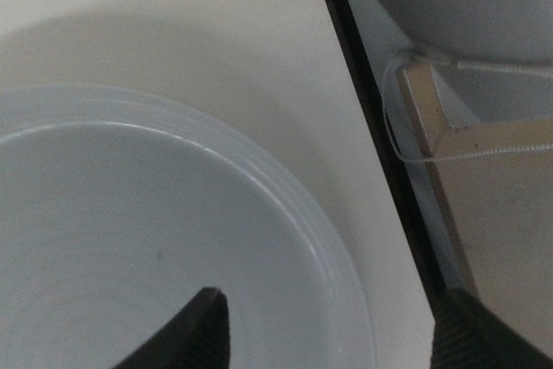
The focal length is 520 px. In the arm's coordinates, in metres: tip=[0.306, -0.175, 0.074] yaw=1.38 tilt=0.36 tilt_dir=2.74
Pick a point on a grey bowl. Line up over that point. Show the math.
Grey bowl: pixel (109, 255)
Where the gripper would land: (308, 280)
Offset right in the picture ≈ -0.068 m
Offset up in the picture ≈ 0.009 m
Picture right, in the arm's axes = (cos(yaw), sin(yaw)) = (cos(1.38), sin(1.38)) = (0.190, 0.982)
Picture up, in the arm's axes = (-sin(yaw), cos(yaw)) = (-0.982, 0.190)
Move = offset right * picture right + offset up * picture up = -0.068 * (0.190, 0.982) + 0.009 * (-0.982, 0.190) = (-0.022, -0.065) m
New position = tip + move = (0.306, -0.175) + (-0.022, -0.065) = (0.284, -0.240) m
Length of the move = sqrt((-0.022)^2 + (-0.065)^2) = 0.069 m
Lined up before the move (within 0.02 m)? 0.069 >= 0.02, so no
